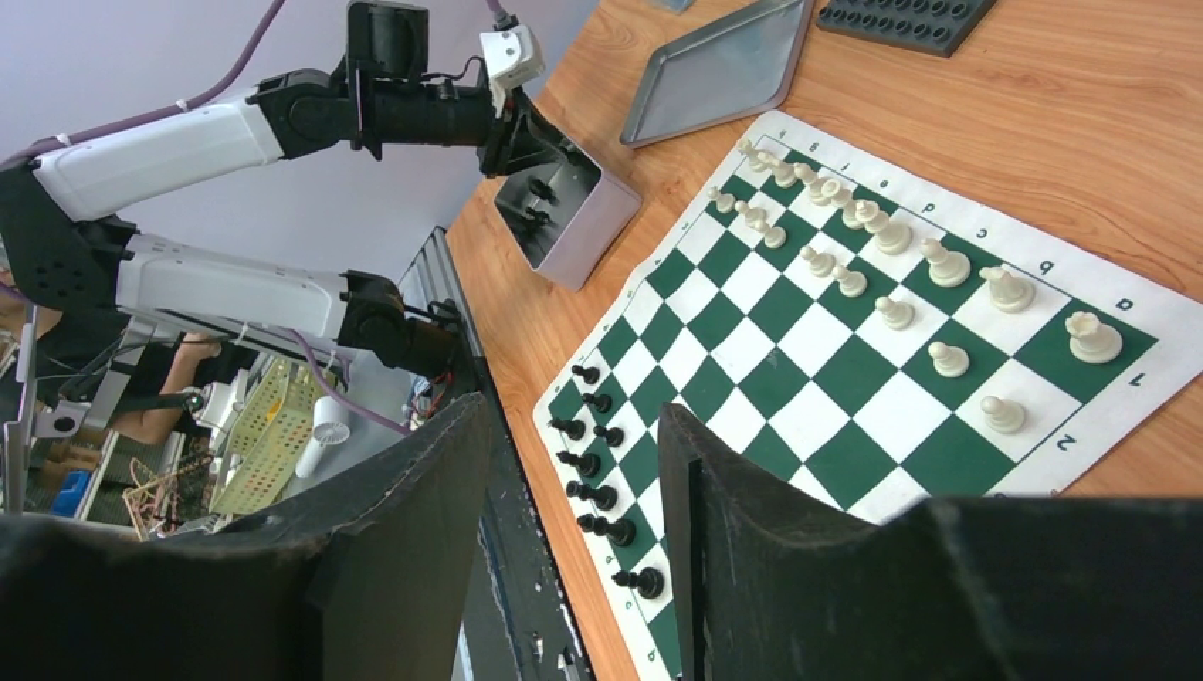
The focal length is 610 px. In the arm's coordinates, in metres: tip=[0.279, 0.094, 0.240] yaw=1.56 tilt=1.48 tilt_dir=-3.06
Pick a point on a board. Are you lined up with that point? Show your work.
Board: pixel (732, 336)
Going straight down, the gripper lands at: (921, 559)
Gap right in the image ≈ -0.085 m
Gap up in the image ≈ 0.164 m
Image right, in the arm's axes = (cos(yaw), sin(yaw)) = (cos(1.56), sin(1.56)) = (0.011, 1.000)
Image up, in the arm's axes = (-sin(yaw), cos(yaw)) = (-1.000, 0.011)
Move = gap right · image right + gap up · image up = -0.085 · (0.011, 1.000) + 0.164 · (-1.000, 0.011) = (-0.165, -0.083) m
Goal = tip + move = (0.279, 0.094) + (-0.165, -0.083) = (0.114, 0.011) m
Length of the move = √((-0.165)² + (-0.083)²) = 0.185 m
Lined up (within 0.02 m)? 0.185 ≥ 0.02, so no
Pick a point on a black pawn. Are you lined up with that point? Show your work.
Black pawn: pixel (590, 375)
Going straight down, the gripper lands at: (921, 559)
Gap right in the image ≈ -0.226 m
Gap up in the image ≈ 0.189 m
Image right, in the arm's axes = (cos(yaw), sin(yaw)) = (cos(1.56), sin(1.56)) = (0.011, 1.000)
Image up, in the arm's axes = (-sin(yaw), cos(yaw)) = (-1.000, 0.011)
Move = gap right · image right + gap up · image up = -0.226 · (0.011, 1.000) + 0.189 · (-1.000, 0.011) = (-0.191, -0.224) m
Goal = tip + move = (0.279, 0.094) + (-0.191, -0.224) = (0.088, -0.130) m
Length of the move = √((-0.191)² + (-0.224)²) = 0.294 m
Lined up (within 0.02 m)? 0.294 ≥ 0.02, so no
